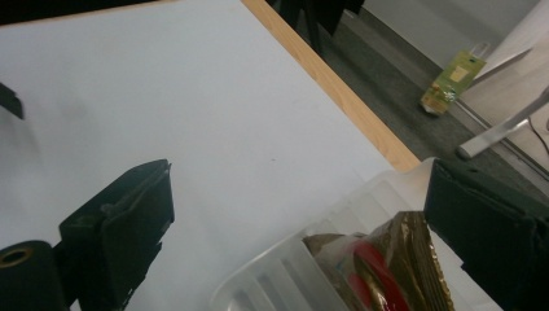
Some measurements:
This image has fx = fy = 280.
From the bin at pixel column 285, row 266 to the surface at column 29, row 174 it is 27.6 centimetres.
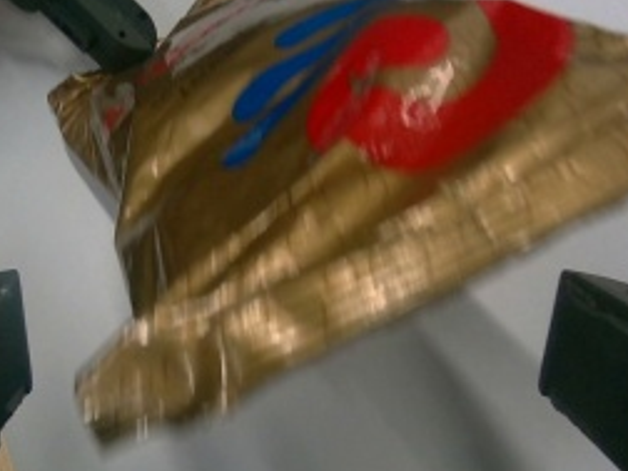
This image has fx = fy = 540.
From the surface at column 444, row 427 to the surface at column 437, row 424 it is 0.2 centimetres.
